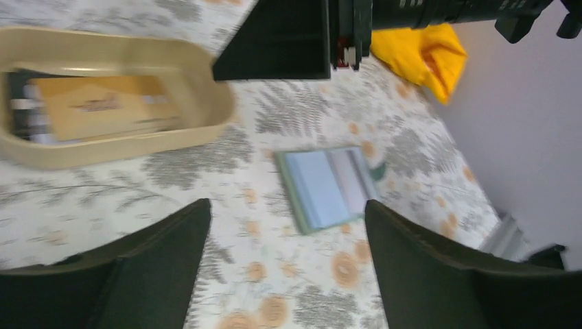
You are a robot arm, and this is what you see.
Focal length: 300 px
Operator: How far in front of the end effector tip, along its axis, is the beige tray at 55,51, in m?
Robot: 0.141
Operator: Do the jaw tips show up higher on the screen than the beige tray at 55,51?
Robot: no
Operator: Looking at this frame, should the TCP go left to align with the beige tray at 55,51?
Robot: yes
